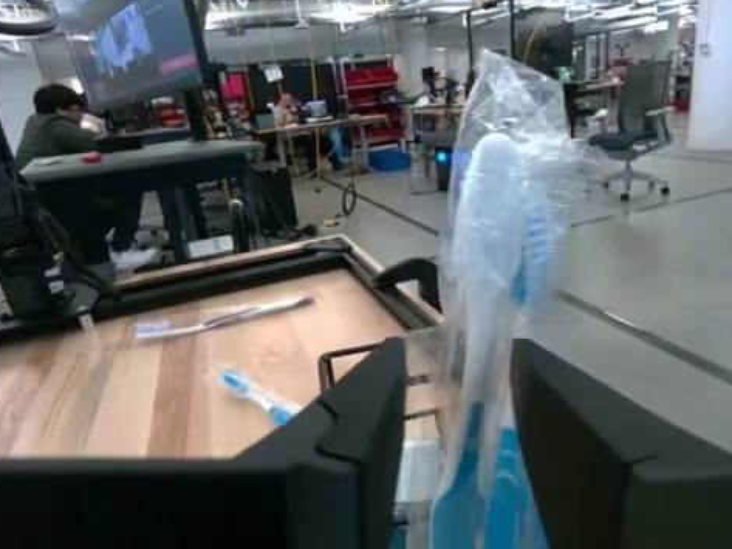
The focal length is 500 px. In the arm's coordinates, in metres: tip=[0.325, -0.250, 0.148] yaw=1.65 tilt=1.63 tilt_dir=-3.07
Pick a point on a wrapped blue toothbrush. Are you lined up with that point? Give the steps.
Wrapped blue toothbrush: pixel (491, 225)
Spot straight below the gripper: (459, 356)
Gap right in the picture ≈ 0.008 m
Gap up in the picture ≈ 0.002 m
Picture right, in the arm's axes = (cos(yaw), sin(yaw)) = (cos(1.65), sin(1.65)) = (-0.079, 0.997)
Picture up, in the arm's axes = (-sin(yaw), cos(yaw)) = (-0.997, -0.079)
Move = gap right × picture right + gap up × picture up = 0.008 × (-0.079, 0.997) + 0.002 × (-0.997, -0.079) = (-0.003, 0.008) m
New position = tip + move = (0.325, -0.250) + (-0.003, 0.008) = (0.322, -0.242) m
Length of the move = √((-0.003)² + 0.008²) = 0.009 m
Lined up (within 0.02 m)? 0.009 < 0.02, so yes
